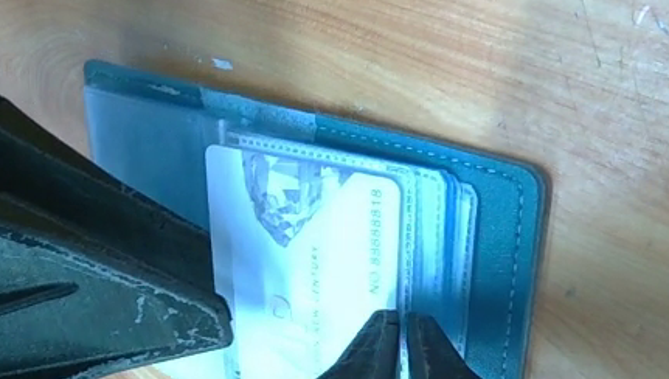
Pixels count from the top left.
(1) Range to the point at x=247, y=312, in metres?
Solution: Maybe 0.176 m.
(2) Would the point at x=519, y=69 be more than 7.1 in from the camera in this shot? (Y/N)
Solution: N
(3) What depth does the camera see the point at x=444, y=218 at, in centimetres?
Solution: Roughly 13.6 cm from the viewpoint.
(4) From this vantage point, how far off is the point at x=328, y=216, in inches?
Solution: Around 6.0 in.
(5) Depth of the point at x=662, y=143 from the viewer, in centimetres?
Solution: About 10.5 cm.
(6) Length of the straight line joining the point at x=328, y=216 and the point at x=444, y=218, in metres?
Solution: They're about 0.028 m apart.
